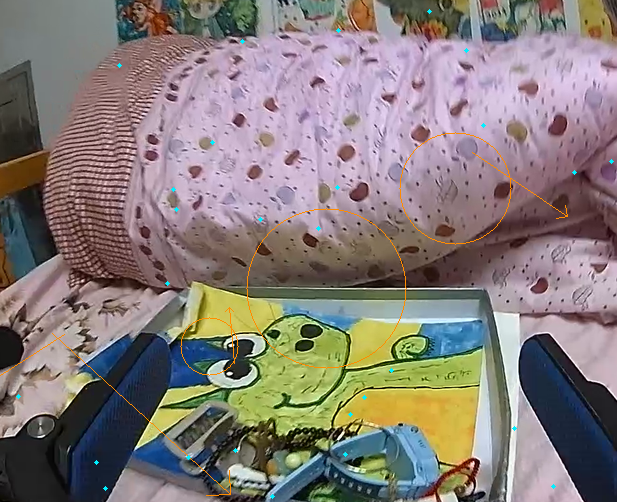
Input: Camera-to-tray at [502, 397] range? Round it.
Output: 27 centimetres
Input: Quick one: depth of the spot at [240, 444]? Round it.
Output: 28 centimetres
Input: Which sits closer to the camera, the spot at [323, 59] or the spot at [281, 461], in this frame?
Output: the spot at [281, 461]
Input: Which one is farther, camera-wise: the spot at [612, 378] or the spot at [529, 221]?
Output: the spot at [529, 221]
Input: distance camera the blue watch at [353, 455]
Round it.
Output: 26 centimetres
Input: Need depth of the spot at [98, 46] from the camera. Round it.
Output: 115 centimetres
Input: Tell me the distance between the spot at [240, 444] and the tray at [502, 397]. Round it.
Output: 19 centimetres
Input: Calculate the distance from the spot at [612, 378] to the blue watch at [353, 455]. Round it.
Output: 22 centimetres
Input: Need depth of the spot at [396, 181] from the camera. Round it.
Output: 37 centimetres
